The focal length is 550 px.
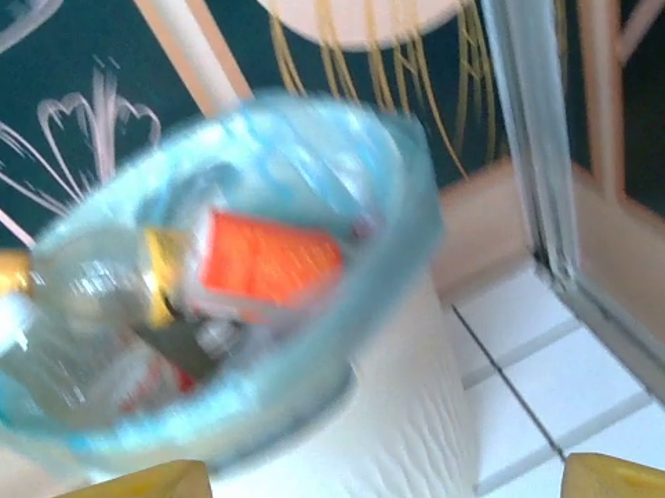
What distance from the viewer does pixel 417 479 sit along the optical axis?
0.33 m

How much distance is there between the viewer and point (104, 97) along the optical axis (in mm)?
426

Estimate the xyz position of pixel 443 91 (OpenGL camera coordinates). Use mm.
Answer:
(102, 142, -499)

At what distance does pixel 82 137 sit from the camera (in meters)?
0.44

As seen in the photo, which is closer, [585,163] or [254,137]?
[254,137]

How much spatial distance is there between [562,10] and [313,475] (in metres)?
0.40

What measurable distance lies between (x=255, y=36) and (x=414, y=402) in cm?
30.1

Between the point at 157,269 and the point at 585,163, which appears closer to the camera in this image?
the point at 157,269

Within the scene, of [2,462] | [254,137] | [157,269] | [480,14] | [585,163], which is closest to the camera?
[157,269]

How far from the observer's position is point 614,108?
16.76 inches

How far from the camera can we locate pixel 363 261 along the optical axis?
0.23 m

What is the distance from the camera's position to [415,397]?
29.5 cm

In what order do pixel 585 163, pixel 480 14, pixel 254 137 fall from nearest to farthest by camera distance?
pixel 254 137 < pixel 480 14 < pixel 585 163

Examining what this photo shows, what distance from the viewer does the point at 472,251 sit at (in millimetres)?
613

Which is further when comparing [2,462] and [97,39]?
[2,462]

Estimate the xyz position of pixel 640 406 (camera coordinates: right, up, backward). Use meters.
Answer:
(0.261, -0.133, -0.433)

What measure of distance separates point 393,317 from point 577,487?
173 mm

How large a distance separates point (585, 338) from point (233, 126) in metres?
0.37

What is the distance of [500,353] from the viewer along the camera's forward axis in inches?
20.67

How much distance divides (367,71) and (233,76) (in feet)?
0.37

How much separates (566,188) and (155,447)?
18.60 inches

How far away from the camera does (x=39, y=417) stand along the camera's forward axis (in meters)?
0.25

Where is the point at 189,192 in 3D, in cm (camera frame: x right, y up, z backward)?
(-10.6, 4.2, -41.9)
